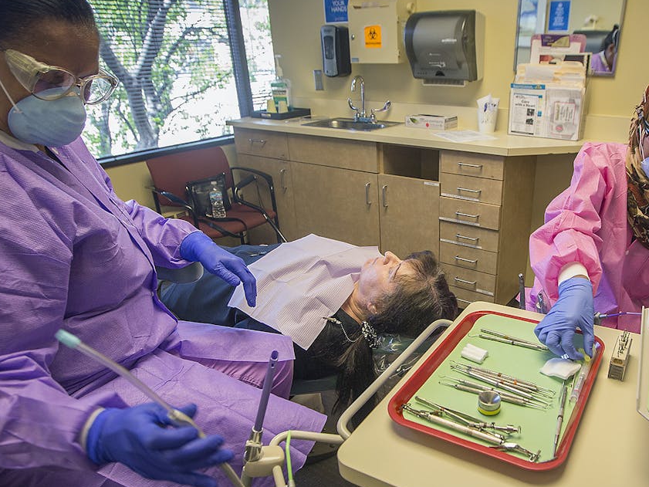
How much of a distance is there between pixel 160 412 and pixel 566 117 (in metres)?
2.46

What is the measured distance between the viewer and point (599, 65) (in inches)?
98.3

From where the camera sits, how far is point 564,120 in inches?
97.8

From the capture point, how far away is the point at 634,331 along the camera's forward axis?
1.30 meters

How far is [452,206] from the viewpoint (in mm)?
2658

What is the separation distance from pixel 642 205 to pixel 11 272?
1.52 m

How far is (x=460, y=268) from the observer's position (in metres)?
2.75

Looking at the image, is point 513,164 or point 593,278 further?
point 513,164

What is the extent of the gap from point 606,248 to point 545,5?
192cm

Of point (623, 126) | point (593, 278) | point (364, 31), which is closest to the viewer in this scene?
point (593, 278)

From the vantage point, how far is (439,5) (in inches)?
118

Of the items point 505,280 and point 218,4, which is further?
point 218,4

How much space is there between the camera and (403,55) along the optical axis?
321 centimetres

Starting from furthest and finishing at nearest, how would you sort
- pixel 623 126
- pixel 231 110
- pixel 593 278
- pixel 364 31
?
1. pixel 231 110
2. pixel 364 31
3. pixel 623 126
4. pixel 593 278

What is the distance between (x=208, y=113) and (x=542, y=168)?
7.98 feet

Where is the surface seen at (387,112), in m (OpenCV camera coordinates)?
(0.47, -0.92, 3.45)

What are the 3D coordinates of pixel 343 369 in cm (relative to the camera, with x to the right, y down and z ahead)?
(7, 41, 155)

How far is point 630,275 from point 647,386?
0.89 meters

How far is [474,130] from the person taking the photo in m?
3.01

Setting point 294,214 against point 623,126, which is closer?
point 623,126

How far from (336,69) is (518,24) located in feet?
4.08

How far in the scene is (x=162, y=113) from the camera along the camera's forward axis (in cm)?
356

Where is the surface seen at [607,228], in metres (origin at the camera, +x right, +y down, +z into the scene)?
(0.85, -0.05, 1.33)
